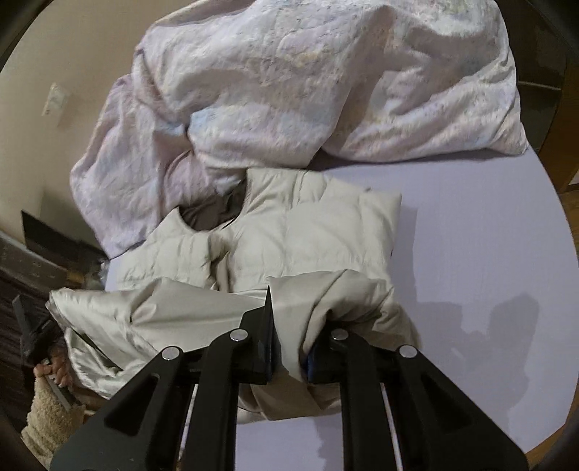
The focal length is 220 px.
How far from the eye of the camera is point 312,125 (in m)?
0.29

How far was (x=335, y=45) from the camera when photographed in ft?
0.61

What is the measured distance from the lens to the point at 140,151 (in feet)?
1.21

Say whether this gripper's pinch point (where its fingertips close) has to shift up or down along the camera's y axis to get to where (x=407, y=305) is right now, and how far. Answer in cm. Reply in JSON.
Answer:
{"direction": "down", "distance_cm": 5.3}

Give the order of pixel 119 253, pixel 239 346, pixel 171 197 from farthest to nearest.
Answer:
pixel 119 253
pixel 171 197
pixel 239 346

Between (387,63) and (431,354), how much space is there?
14.36 inches

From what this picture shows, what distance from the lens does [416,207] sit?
283 mm

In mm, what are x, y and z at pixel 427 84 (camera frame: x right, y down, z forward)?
(188, -202, 205)

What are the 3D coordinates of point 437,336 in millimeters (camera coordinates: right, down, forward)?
(184, 125, 207)

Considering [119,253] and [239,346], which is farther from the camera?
[119,253]

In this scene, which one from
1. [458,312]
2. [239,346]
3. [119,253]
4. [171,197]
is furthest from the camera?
[119,253]

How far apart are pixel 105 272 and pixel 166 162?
99.1cm

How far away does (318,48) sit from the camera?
0.642ft

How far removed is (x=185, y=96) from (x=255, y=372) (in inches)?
15.76

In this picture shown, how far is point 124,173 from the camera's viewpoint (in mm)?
398

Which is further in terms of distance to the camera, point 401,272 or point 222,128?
point 222,128

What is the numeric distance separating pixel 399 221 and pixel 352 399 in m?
0.28

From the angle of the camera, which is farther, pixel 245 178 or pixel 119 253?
pixel 119 253

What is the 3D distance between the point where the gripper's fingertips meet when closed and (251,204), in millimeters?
262

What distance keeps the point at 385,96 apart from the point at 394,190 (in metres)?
0.14

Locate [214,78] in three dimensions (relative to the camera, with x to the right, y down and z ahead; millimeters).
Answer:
(-110, -234, 260)

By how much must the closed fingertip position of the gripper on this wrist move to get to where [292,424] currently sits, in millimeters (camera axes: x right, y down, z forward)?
(5, 196, 71)

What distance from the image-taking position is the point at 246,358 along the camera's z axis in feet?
0.23

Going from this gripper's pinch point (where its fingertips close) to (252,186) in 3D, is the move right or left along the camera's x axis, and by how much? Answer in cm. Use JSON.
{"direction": "left", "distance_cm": 5.9}

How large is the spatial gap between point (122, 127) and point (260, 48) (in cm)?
33.8

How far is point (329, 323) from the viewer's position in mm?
87

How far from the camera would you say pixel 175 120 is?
0.34m
